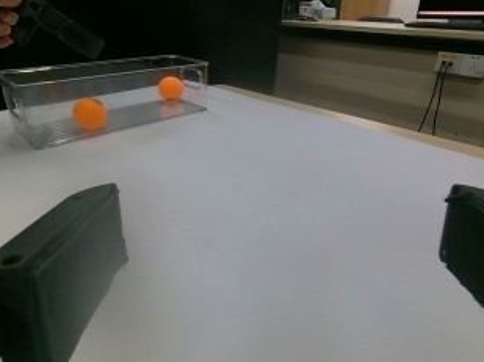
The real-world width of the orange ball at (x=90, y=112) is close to 4cm.
